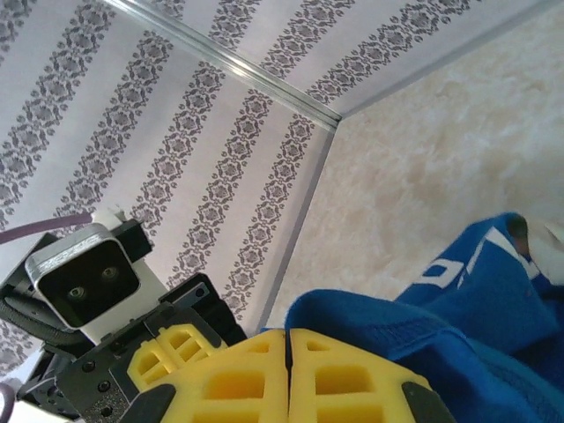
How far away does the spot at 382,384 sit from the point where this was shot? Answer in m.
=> 0.063 meters
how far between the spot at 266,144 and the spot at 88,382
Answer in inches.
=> 29.9 inches
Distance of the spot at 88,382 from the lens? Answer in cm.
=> 18.7 centimeters
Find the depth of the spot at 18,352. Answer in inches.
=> 26.1 inches
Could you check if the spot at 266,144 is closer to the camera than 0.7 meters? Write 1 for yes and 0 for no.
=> 0
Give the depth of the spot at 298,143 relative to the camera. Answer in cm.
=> 92.6 centimeters
